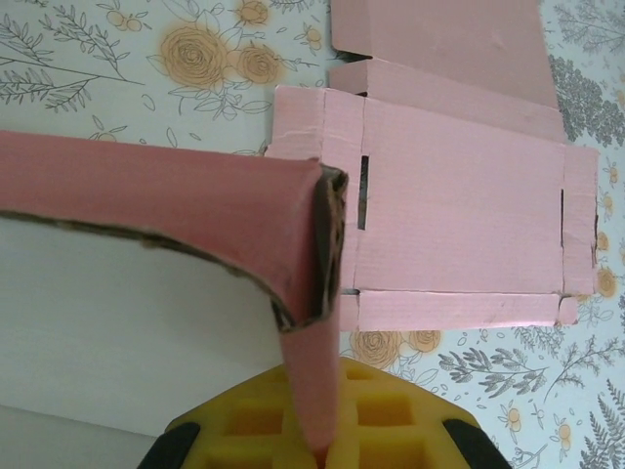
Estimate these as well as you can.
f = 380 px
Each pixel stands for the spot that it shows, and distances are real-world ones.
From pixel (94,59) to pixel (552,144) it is 0.349 metres.
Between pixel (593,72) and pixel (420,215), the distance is 0.306 metres.
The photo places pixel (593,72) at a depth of 0.405 metres.
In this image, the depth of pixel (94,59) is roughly 0.219 metres.
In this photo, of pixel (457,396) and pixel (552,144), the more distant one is pixel (552,144).
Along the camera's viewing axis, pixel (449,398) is 0.274 metres out.
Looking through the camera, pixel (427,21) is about 0.300 metres away.
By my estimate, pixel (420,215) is 0.272 metres from the camera.
